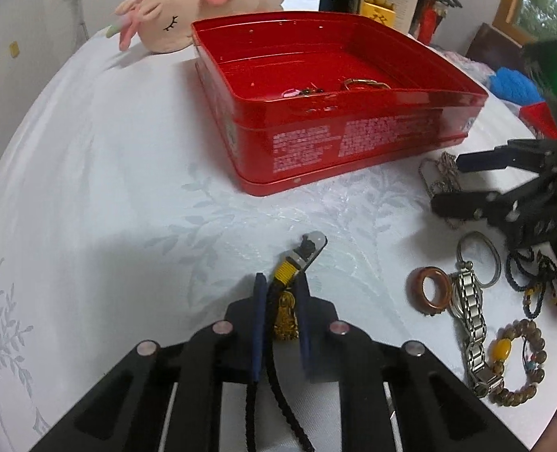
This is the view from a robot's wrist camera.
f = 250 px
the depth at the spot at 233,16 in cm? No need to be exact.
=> 21 cm.
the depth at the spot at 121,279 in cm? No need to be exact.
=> 13 cm.
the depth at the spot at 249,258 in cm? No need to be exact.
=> 14 cm.
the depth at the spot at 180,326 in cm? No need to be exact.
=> 12 cm.
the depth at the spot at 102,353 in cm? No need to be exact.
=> 10 cm.
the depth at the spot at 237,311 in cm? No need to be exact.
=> 9 cm.
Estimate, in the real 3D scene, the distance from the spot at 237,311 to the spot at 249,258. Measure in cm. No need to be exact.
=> 5 cm.
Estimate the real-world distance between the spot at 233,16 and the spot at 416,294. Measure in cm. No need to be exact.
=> 33 cm.
